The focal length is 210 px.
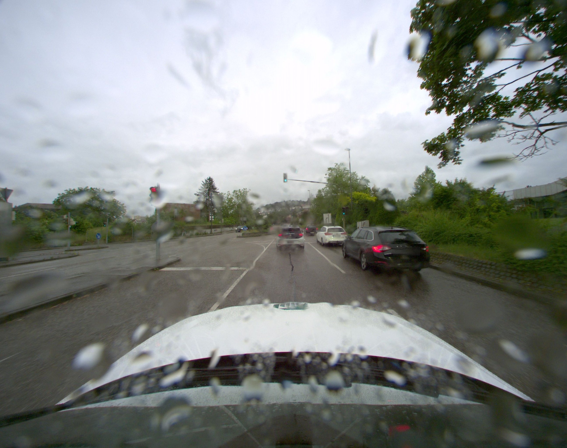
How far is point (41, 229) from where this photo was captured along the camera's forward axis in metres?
25.9

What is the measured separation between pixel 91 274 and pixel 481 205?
1720cm

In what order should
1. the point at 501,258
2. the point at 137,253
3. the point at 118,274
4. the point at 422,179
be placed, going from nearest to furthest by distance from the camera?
the point at 501,258
the point at 118,274
the point at 137,253
the point at 422,179

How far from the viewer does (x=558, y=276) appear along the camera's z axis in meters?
4.48

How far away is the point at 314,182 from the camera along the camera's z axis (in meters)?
22.4

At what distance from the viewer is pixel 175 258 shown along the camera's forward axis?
379 inches

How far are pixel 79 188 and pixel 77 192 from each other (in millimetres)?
2301

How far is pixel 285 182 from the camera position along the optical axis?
22211 millimetres

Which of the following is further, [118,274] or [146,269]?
[146,269]

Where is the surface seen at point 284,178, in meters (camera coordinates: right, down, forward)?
(-0.33, -4.56, 22.20)

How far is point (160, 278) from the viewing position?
647 cm

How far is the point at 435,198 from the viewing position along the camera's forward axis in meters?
16.6

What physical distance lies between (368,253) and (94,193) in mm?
77852

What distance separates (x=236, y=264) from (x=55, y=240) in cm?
3164

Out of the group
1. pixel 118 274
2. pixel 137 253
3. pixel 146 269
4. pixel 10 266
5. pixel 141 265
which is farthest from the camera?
pixel 137 253

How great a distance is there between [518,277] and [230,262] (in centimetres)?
900

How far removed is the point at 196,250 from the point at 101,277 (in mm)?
8423

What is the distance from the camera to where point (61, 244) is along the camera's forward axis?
85.9ft

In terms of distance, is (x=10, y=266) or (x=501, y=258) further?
(x=10, y=266)

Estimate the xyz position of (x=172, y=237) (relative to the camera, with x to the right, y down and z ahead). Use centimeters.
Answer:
(-1881, 234, 3476)

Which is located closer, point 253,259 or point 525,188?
point 253,259

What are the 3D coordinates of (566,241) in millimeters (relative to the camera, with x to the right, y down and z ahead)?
(6441, 421, 4891)

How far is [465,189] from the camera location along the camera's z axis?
1519cm
